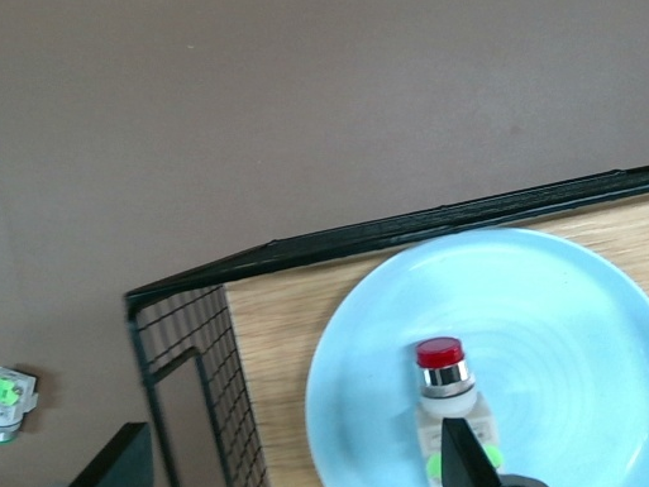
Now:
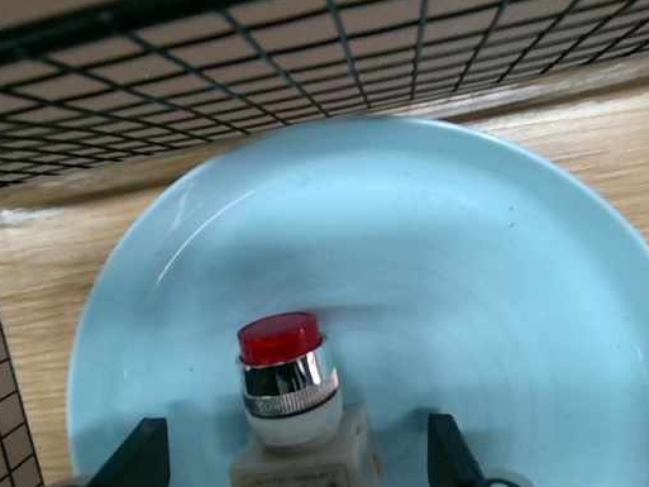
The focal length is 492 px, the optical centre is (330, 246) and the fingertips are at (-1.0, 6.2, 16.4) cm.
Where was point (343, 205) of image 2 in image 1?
[467, 273]
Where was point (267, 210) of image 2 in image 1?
[421, 278]
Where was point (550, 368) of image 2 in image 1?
[592, 368]
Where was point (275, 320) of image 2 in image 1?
[435, 342]
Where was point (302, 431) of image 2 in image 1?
[456, 406]
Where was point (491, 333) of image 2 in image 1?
[556, 346]
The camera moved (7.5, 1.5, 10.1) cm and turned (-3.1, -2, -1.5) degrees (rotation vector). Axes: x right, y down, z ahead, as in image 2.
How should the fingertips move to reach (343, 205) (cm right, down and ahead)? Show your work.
Match in image 1: (467, 273)
Lens distortion: small
Without the rotation = (467, 273) rotated by (3.1, 2, 1.5) degrees = (485, 250)
Shift in x = 485 - 343 = 142 px
Pixels from centre = 485 - 330 = 155 px
Depth = (focal length × move right - pixels from centre × move ahead) / shift = (492 × 7.5 - 155 × 10.1) / 142 = (3690 - 1565.5) / 142 = 2124.5 / 142 = 15.0 cm
Right of the camera = (x - centre x) × depth / focal length = (343 - 330) × 15.0 / 492 = 0.4 cm
Down from the camera = (y - centre y) × depth / focal length = (205 - 246) × 15.0 / 492 = -1.2 cm
Offset = (right, down, depth) - fingertips = (0.4, -1.2, 15.0) - (-1.0, 6.2, 16.4) = (1.4, -7.4, -1.4) cm
Between the fingers? no
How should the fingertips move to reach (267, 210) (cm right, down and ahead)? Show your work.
Match in image 1: (421, 278)
Lens distortion: small
Without the rotation = (421, 278) rotated by (3.1, 2, 1.5) degrees = (438, 254)
Shift in x = 438 - 267 = 171 px
Pixels from centre = 438 - 330 = 108 px
Depth = (focal length × move right - pixels from centre × move ahead) / shift = (492 × 7.5 - 108 × 10.1) / 171 = (3690 - 1090.8) / 171 = 2599.2 / 171 = 15.2 cm
Right of the camera = (x - centre x) × depth / focal length = (267 - 330) × 15.2 / 492 = -1.9 cm
Down from the camera = (y - centre y) × depth / focal length = (210 - 246) × 15.2 / 492 = -1.1 cm
Offset = (right, down, depth) - fingertips = (-1.9, -1.1, 15.2) - (-1.0, 6.2, 16.4) = (-0.9, -7.3, -1.2) cm
Between the fingers? no
